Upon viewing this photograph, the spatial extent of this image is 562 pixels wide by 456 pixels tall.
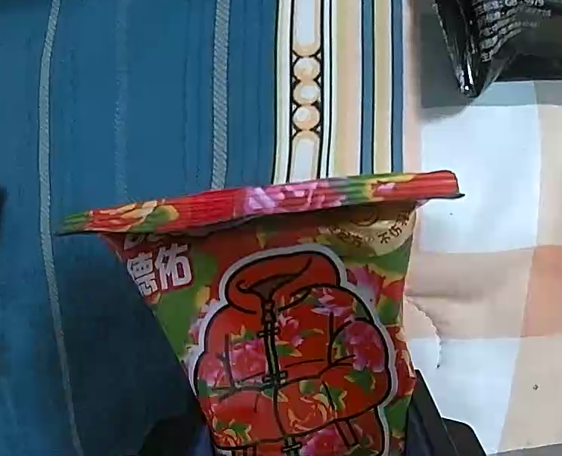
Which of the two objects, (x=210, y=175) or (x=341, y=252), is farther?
(x=210, y=175)

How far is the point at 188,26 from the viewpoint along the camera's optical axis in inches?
4.73

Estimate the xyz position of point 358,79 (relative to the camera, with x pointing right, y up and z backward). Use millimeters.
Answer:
(20, 39, -116)

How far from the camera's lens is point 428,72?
113 mm

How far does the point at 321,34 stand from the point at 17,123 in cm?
9.9

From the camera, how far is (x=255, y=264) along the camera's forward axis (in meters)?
0.087

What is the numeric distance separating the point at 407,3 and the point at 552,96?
4.7 cm

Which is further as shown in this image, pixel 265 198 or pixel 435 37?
pixel 435 37

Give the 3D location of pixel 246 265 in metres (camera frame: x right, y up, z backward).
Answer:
(-0.007, -0.007, -0.087)

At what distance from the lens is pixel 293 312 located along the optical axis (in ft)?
0.294

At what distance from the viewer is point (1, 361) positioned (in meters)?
0.144

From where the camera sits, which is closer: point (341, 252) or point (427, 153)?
point (341, 252)

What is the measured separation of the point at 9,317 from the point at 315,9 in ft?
0.454

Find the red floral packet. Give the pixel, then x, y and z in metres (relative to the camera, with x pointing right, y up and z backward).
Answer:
(307, 338), at (0.005, -0.022, -0.090)

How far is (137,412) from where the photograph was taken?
0.136m

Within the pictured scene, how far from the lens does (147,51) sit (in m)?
0.123

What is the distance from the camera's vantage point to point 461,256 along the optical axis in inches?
4.58

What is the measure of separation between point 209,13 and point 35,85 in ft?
0.198
